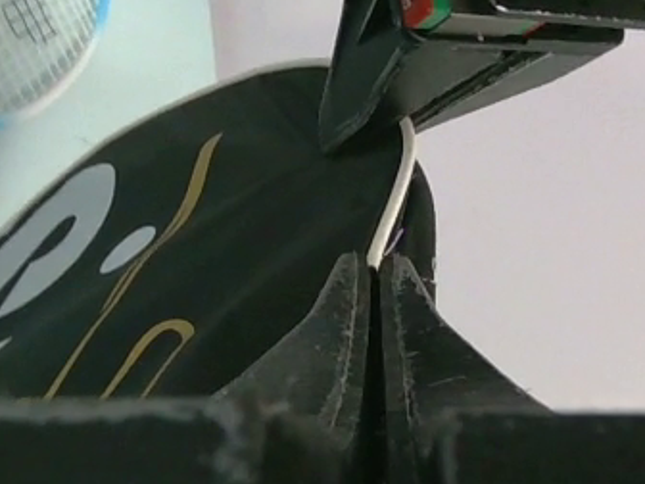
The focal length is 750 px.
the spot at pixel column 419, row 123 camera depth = 20.5 cm
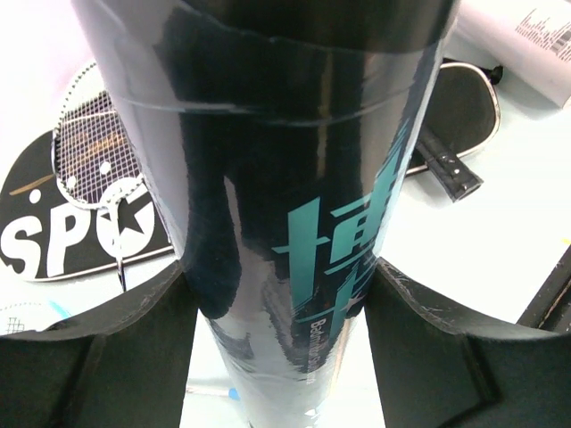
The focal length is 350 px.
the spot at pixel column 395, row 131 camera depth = 6.9 cm
